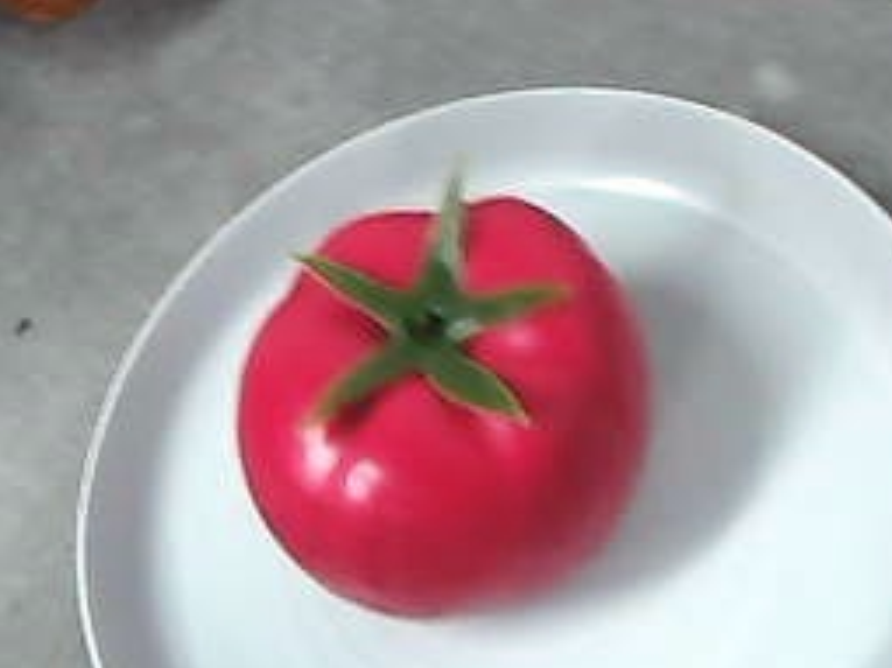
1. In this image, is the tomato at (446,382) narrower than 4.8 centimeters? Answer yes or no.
No.
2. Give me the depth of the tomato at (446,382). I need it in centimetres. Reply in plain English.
Looks like 27.7 centimeters.
